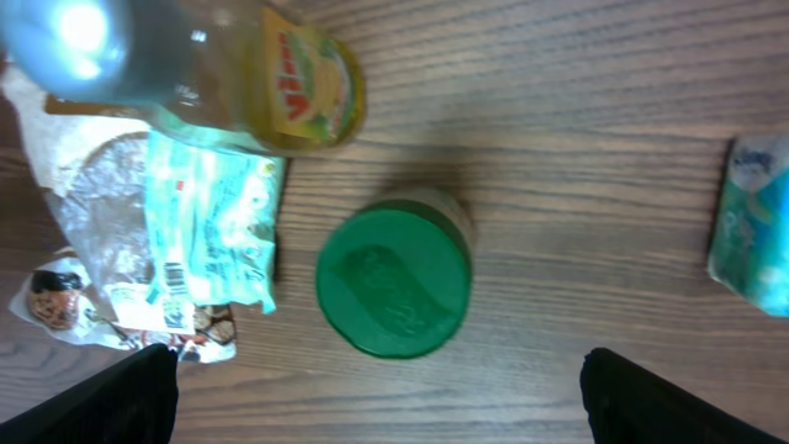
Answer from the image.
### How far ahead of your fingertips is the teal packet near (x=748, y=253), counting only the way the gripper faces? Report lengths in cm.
8

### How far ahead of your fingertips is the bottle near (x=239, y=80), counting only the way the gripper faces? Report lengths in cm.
5

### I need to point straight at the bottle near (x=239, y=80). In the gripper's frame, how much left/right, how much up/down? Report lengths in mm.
left by 45, then up by 60

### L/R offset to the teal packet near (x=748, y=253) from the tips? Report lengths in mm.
right by 159

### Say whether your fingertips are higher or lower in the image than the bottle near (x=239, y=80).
lower

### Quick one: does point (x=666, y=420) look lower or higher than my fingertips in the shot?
lower

